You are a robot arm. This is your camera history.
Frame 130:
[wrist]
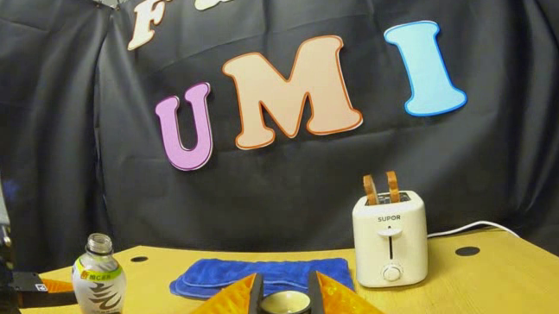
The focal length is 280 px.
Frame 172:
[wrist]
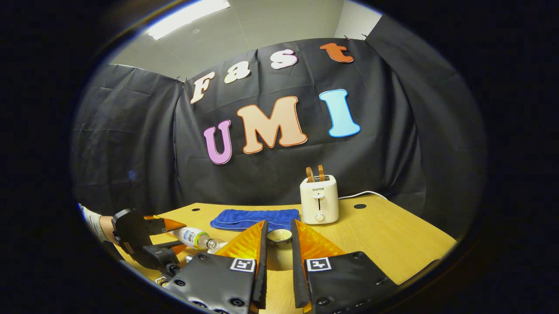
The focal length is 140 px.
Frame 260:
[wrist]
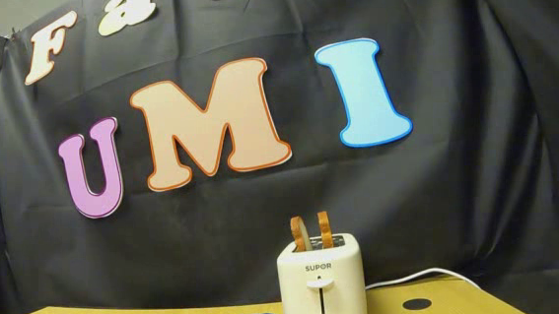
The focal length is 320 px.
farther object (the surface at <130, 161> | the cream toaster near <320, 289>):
surface at <130, 161>
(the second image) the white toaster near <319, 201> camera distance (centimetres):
41.6
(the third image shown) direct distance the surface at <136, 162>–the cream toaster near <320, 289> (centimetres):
64.0
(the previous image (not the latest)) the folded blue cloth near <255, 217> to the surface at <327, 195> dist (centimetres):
27.4
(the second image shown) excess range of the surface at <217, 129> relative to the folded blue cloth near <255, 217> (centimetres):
42.8
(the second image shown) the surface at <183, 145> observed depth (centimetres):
95.9
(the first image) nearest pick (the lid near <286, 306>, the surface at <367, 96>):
lid near <286, 306>
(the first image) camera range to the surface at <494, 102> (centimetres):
52.0
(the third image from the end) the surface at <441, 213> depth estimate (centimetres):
59.9
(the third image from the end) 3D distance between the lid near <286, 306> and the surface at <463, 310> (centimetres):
33.9
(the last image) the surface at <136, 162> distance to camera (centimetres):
80.5
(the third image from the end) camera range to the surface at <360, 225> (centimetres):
43.5
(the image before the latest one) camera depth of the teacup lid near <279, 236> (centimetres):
11.5
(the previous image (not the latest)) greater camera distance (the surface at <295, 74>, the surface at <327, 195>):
surface at <295, 74>
